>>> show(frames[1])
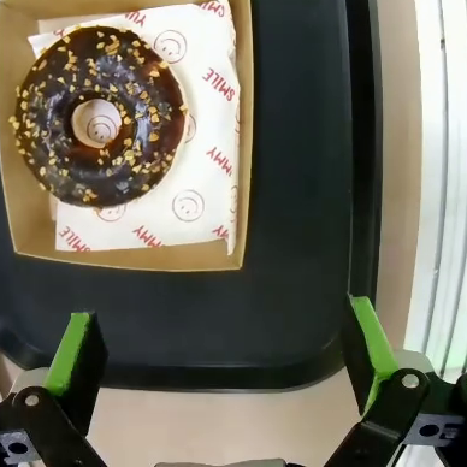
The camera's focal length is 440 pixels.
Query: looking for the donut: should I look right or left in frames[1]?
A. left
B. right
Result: A. left
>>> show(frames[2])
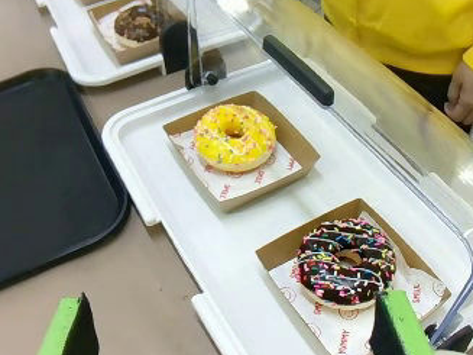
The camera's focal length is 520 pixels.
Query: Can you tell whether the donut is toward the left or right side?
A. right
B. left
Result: A. right
